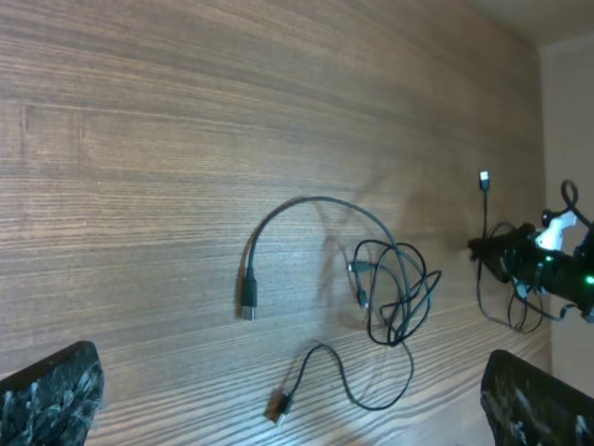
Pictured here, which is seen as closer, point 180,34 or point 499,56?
point 180,34

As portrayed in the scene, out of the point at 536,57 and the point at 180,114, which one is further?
the point at 536,57

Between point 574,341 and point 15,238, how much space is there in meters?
1.000

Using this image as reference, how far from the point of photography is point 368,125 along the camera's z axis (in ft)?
1.666

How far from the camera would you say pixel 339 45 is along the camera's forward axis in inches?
18.95

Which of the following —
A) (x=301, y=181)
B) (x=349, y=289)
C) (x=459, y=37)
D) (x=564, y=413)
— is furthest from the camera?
(x=459, y=37)

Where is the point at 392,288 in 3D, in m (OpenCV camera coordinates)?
(0.127, 0.086, 0.530)

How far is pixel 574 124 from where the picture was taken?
2.761 ft

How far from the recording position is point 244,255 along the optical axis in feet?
1.273

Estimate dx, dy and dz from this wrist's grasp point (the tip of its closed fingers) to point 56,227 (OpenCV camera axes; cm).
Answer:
(-17.4, -3.1, 19.4)

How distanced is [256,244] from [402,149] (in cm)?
27.2

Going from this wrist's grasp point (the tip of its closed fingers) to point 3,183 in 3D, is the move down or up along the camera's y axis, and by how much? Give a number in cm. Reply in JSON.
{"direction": "up", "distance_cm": 6.0}

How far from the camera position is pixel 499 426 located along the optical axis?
0.287 ft

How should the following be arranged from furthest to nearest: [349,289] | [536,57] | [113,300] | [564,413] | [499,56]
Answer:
[536,57]
[499,56]
[349,289]
[113,300]
[564,413]

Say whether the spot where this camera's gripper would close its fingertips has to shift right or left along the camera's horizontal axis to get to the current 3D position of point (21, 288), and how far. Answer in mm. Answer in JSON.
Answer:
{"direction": "left", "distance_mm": 189}

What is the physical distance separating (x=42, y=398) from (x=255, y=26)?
0.404 metres

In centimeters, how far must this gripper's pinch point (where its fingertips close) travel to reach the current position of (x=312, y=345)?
35.9

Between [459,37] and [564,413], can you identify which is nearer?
[564,413]

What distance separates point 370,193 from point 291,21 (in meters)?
0.219

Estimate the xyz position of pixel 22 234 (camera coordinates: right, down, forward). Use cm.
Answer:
(-19.0, 0.8, 27.6)

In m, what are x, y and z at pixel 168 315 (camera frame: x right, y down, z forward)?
(-0.109, 0.078, 0.339)

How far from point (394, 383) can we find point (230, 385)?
251 millimetres

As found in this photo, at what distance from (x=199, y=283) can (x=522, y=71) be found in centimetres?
80.8

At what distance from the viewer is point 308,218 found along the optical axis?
1.448 feet

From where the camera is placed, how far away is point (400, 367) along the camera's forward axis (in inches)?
21.07

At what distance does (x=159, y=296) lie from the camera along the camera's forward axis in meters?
0.334

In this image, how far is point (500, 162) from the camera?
2.437 ft
